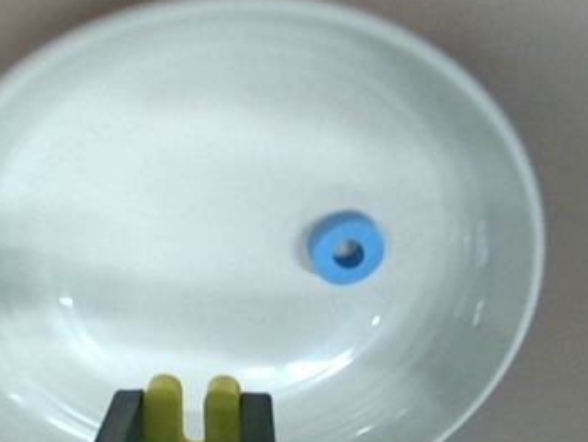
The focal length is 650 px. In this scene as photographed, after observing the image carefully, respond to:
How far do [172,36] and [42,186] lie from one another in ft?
0.206

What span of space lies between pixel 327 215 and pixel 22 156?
3.86 inches

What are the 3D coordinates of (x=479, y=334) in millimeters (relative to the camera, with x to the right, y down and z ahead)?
(65, 40, 237)

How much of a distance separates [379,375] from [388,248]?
5.4 centimetres

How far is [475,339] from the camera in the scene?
23.8cm

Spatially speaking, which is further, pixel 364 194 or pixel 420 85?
pixel 364 194

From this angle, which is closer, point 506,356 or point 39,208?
point 39,208

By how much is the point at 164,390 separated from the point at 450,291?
0.119 metres

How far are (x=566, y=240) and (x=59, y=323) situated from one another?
0.601 feet

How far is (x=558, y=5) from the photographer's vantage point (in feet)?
0.662

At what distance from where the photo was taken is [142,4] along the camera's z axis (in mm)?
180

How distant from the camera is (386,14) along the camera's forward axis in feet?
0.637

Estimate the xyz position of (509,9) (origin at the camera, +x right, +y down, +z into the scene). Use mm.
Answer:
(65, -64, 200)

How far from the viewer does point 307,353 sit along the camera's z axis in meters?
0.245

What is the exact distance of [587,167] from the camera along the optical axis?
23.2 cm

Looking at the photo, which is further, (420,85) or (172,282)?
(172,282)

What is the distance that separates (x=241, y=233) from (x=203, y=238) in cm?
1.3

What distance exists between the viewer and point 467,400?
0.241 m

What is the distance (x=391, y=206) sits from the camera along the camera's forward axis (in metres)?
0.219

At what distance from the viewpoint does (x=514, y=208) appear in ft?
0.692

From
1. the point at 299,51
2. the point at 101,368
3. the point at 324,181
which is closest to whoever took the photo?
the point at 299,51

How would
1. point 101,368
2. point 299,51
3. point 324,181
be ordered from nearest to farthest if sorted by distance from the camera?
point 299,51 < point 324,181 < point 101,368

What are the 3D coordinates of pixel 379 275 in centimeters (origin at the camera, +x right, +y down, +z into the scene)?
(2.9, 1.9, 23.2)
